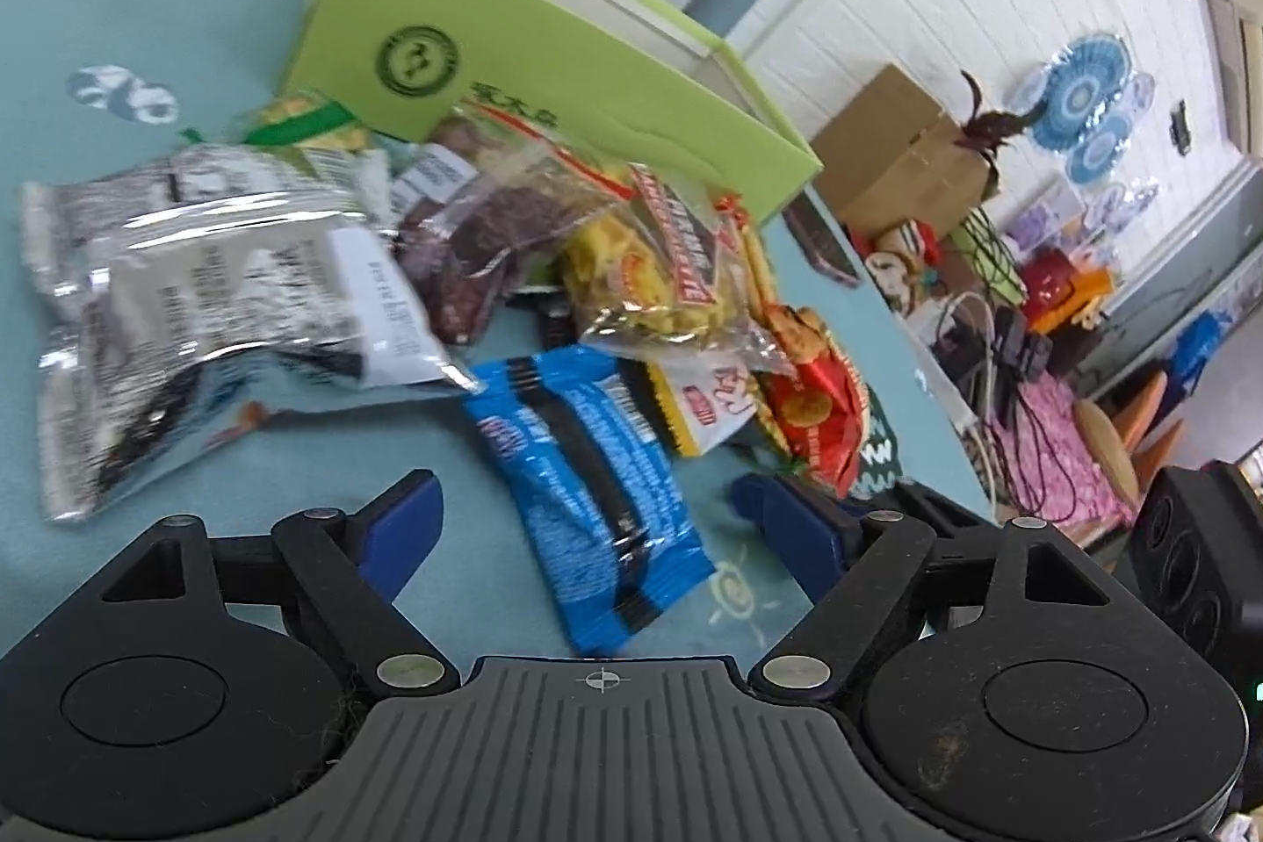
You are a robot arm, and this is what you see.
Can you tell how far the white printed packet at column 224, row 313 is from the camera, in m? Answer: 0.128
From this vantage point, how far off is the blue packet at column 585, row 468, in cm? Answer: 19.9
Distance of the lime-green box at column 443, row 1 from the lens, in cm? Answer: 23.6
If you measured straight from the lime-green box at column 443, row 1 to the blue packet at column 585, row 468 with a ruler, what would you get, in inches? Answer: 7.4
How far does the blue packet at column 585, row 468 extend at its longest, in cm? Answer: 9.6
